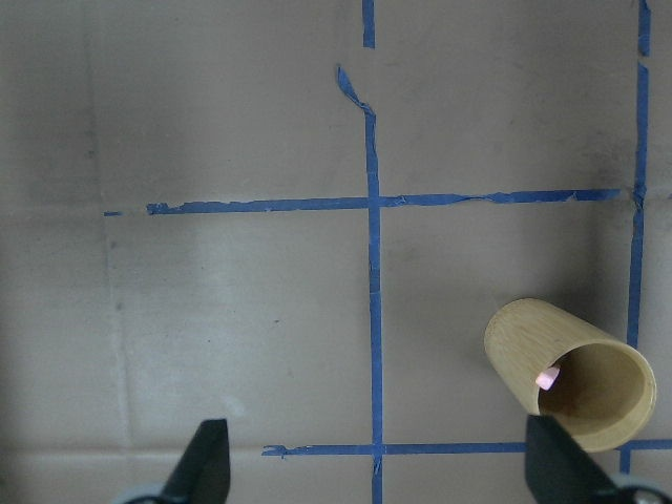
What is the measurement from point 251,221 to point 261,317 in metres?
0.092

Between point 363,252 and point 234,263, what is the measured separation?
12.1 centimetres

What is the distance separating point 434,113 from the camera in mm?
430

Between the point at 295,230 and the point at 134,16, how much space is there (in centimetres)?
23.6

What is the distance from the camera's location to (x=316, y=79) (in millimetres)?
429

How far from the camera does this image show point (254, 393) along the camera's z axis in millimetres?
469

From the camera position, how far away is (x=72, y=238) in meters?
0.455

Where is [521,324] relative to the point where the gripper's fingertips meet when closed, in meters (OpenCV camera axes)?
(0.135, 0.002, 0.236)

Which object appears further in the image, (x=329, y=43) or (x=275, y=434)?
(x=275, y=434)

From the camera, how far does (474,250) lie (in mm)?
444

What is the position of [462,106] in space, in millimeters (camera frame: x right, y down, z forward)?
(106, -126, 428)

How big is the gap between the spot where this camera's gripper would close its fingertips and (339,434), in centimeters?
33.4

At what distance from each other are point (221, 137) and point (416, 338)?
25.8 centimetres

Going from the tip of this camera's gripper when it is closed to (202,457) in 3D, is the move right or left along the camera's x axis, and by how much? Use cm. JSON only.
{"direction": "left", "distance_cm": 4.6}

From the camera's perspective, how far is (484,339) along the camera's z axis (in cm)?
45.0

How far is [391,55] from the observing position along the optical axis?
16.72 inches

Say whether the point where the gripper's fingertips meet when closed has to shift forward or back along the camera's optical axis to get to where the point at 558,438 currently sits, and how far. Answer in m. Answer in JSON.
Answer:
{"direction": "back", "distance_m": 0.031}

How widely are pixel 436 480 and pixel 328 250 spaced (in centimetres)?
24.9

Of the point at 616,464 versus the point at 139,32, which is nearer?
the point at 139,32

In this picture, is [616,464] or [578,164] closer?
[578,164]

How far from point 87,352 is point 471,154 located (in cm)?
40.8

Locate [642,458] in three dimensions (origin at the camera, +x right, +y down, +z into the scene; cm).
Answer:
(28.9, 20.2, 46.4)

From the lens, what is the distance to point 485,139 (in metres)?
0.431

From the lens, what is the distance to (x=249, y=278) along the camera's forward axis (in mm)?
455

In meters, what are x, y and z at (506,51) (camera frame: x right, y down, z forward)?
(0.143, -0.172, 0.421)
